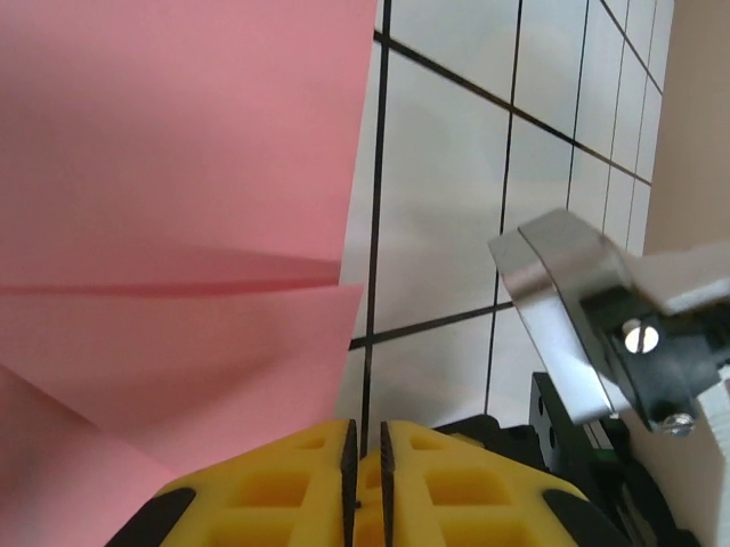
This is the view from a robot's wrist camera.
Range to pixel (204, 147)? 10.4 cm
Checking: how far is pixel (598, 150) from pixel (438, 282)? 23.5 cm
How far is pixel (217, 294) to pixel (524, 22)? 20.5 cm
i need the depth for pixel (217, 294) 11.1 cm
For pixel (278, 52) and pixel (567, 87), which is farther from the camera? pixel (567, 87)
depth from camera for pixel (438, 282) 18.9 cm
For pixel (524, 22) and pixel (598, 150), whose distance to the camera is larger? pixel (598, 150)
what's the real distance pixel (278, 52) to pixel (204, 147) 3.4 cm
